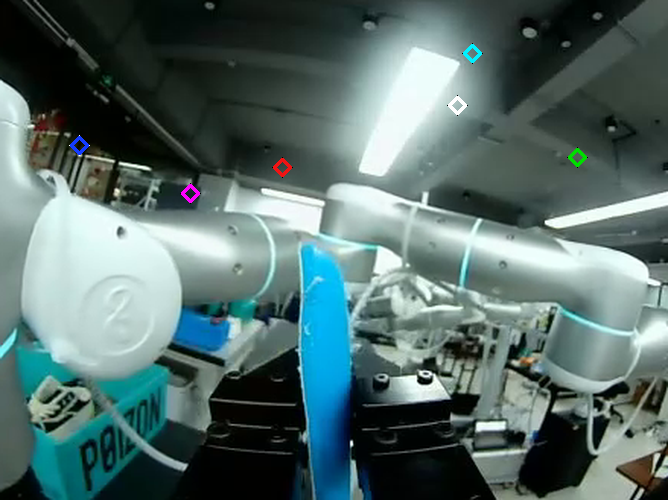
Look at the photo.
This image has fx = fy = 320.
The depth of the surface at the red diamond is 4.44m.
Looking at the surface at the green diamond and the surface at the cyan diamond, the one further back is the surface at the green diamond.
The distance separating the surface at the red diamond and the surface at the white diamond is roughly 2.71m.
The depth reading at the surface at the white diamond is 2.42m.
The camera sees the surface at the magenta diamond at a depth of 1.75m.
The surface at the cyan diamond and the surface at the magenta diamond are 2.10m apart.
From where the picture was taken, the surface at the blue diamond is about 2.87m away.
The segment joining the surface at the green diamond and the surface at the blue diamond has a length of 5.40m.
